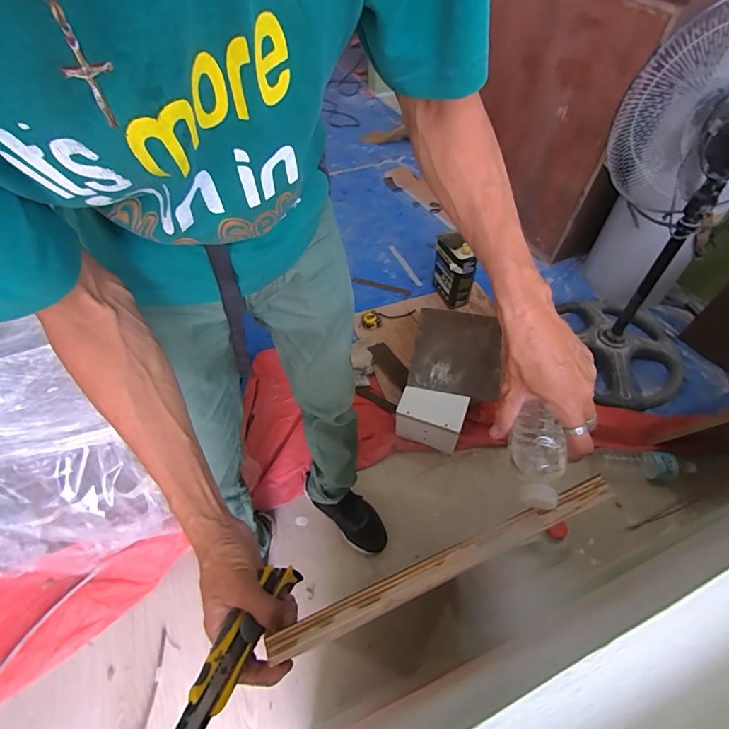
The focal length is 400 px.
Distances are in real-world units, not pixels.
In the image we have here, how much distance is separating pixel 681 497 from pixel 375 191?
187.3cm

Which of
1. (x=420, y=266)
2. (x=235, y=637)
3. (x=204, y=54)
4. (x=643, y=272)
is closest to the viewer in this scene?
(x=204, y=54)

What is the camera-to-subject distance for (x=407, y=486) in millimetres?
1139

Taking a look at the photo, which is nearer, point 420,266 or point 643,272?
point 643,272

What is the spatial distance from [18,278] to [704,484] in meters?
1.49

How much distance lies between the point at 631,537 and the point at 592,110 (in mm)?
1322

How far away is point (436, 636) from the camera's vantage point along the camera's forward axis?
943 millimetres

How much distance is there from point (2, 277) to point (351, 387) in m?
0.52

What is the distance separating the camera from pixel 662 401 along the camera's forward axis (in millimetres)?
1297

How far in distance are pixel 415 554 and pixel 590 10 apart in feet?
5.54

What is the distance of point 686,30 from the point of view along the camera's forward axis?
90.9 centimetres

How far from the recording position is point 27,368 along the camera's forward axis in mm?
527

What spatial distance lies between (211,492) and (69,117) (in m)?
0.32

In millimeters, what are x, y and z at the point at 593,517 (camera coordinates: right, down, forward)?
(618, 414, 1074)

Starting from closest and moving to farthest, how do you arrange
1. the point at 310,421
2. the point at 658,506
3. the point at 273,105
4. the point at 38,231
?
the point at 273,105, the point at 38,231, the point at 310,421, the point at 658,506

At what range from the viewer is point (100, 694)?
2.874 feet

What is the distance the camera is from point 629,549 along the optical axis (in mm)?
1030

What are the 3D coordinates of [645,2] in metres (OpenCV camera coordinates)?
(0.769, -0.993, 1.079)

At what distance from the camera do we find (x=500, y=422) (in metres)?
0.40

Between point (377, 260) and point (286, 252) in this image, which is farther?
point (377, 260)

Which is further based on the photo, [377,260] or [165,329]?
[377,260]

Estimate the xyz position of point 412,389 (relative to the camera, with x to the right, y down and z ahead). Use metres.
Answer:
(0.135, 0.069, 1.115)

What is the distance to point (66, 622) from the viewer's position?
3.109ft
